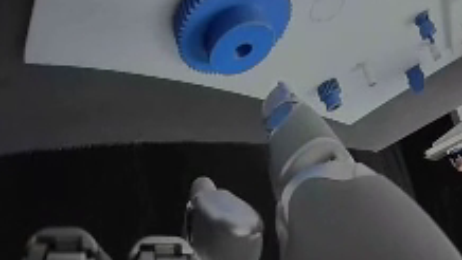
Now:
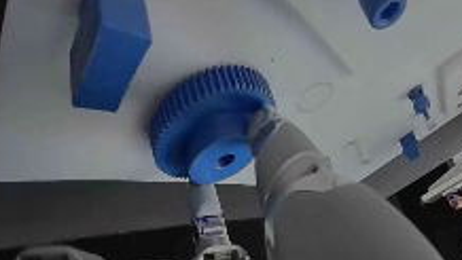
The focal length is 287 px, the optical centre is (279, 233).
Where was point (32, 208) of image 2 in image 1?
[55, 104]
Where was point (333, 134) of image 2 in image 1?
[343, 50]
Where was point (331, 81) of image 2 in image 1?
out of view
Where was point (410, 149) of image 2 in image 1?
[416, 82]
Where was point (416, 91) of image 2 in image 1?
[422, 17]
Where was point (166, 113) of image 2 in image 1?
[190, 0]
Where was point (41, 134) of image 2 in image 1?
[77, 13]
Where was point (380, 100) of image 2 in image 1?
[388, 22]
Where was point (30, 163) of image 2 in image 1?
[62, 46]
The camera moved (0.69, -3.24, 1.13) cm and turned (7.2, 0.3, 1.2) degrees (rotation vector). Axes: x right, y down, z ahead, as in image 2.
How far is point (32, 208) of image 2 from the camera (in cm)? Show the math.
Match in image 1: (55, 104)
Lens distortion: too large to triangulate
Estimated depth: about 13.9 cm
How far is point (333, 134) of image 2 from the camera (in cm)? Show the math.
Match in image 1: (343, 50)
Lens distortion: too large to triangulate
Estimated depth: about 21.9 cm
